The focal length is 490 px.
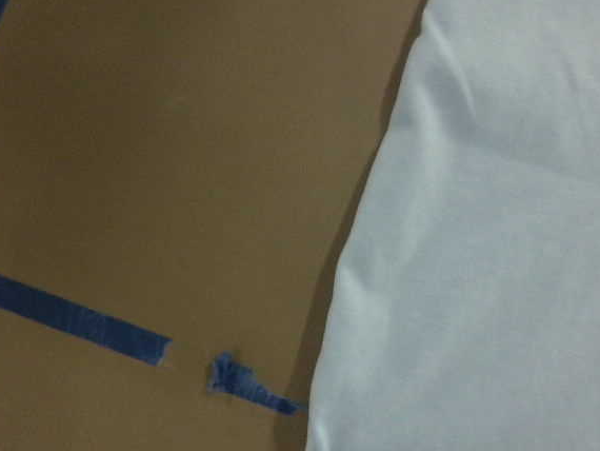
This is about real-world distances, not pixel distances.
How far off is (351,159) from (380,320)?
54 mm

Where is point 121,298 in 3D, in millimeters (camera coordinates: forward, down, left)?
(157, 24, 58)

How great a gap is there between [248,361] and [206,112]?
0.082 metres

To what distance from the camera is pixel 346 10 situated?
160 millimetres

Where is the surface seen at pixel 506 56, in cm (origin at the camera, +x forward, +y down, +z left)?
(16.3, -5.6, -6.8)

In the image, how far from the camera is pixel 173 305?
158 millimetres

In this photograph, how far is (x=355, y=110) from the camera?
161mm

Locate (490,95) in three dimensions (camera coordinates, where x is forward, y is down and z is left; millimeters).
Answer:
(162, -43, -62)

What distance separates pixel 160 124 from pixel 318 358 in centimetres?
9.2

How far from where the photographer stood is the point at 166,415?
158 millimetres

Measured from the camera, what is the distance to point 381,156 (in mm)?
161

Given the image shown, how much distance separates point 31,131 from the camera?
15.6 cm

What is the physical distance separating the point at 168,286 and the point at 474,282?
10.0 centimetres

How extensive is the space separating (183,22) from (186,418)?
129mm

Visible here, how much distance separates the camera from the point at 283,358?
0.523 feet

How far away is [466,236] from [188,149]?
0.312ft

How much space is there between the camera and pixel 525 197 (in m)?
0.163

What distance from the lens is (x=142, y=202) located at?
158mm
